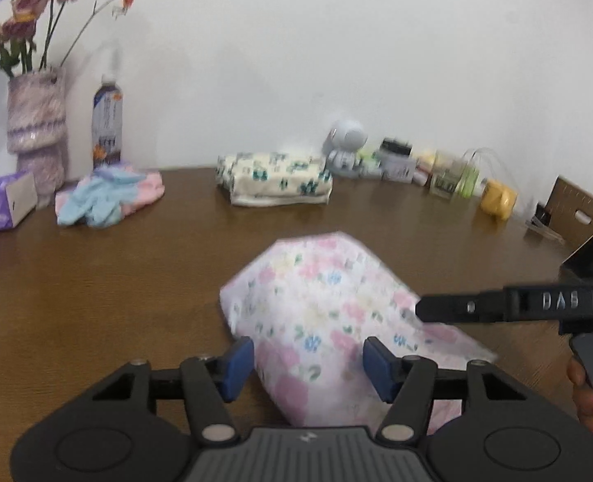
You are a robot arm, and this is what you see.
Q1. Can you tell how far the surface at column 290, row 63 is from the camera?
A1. around 23.7 in

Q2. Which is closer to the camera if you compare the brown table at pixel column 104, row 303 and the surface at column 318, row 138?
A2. the brown table at pixel column 104, row 303

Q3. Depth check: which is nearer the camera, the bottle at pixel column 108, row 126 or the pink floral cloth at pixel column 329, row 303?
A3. the pink floral cloth

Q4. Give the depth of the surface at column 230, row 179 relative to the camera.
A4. around 17.6 in

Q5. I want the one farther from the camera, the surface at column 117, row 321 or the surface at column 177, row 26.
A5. the surface at column 177, row 26

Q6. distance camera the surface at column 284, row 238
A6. around 15.0 in

